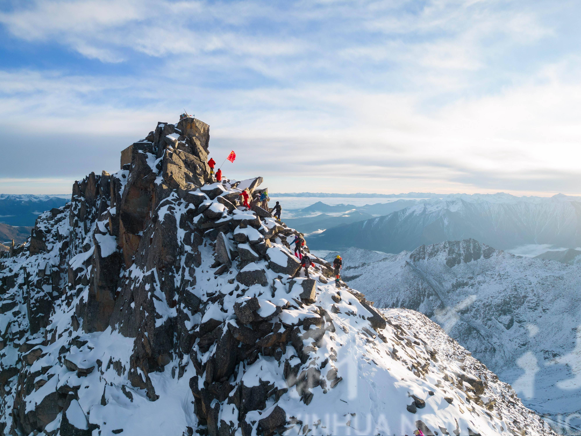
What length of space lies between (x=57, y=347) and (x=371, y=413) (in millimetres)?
36260

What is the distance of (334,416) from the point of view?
16900mm

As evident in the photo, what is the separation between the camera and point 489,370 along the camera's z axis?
2148 inches

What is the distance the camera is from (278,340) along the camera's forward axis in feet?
68.0

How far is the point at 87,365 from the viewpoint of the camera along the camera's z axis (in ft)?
87.8

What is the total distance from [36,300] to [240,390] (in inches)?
2091

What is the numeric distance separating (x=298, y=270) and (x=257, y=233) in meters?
5.45

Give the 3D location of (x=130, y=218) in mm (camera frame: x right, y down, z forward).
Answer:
(-20595, 94, 34242)

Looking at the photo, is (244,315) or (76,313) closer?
(244,315)

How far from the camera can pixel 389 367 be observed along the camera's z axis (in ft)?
71.3

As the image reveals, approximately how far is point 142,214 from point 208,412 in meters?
24.5

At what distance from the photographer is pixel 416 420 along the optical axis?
17.3 m

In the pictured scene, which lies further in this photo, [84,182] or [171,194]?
[84,182]

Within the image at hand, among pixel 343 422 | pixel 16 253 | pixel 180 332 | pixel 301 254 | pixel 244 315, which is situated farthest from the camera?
pixel 16 253

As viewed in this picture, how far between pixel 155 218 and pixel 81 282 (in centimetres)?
1672

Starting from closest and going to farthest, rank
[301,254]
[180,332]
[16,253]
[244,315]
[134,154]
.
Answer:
[244,315], [180,332], [301,254], [134,154], [16,253]

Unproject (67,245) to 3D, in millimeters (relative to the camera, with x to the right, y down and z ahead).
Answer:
(-43526, 5327, 51598)

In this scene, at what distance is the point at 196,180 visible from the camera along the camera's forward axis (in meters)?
35.9

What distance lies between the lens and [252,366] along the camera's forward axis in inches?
794

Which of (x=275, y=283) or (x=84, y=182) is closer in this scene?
(x=275, y=283)

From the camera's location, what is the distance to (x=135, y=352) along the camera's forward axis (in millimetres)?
25145

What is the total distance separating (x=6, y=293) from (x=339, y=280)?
66.1 meters

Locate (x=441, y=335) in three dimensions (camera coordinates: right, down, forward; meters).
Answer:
(31.54, 24.68, 59.37)
